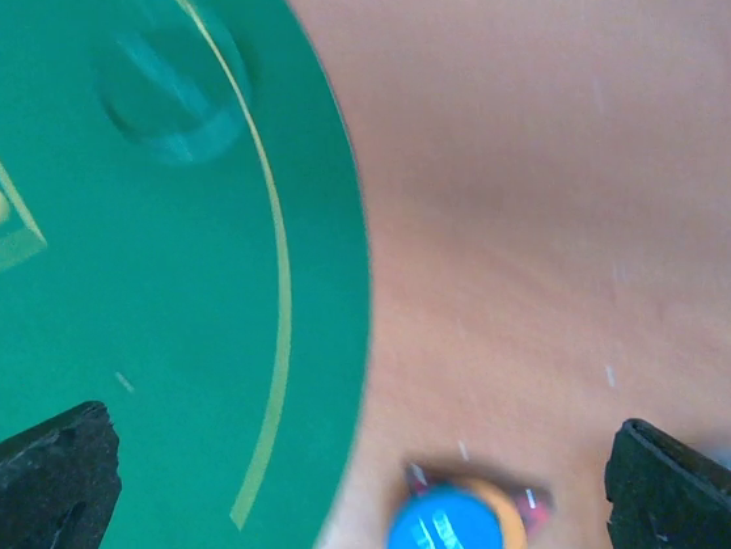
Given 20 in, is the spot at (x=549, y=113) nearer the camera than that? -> Yes.
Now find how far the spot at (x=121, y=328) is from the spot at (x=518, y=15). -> 8.6 in.
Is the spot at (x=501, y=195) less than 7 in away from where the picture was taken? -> No.
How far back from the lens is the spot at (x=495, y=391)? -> 9.0 in.
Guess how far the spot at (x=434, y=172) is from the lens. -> 8.8 in.
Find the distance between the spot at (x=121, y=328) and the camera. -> 8.1 in.
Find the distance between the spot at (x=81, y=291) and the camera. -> 8.0 in.
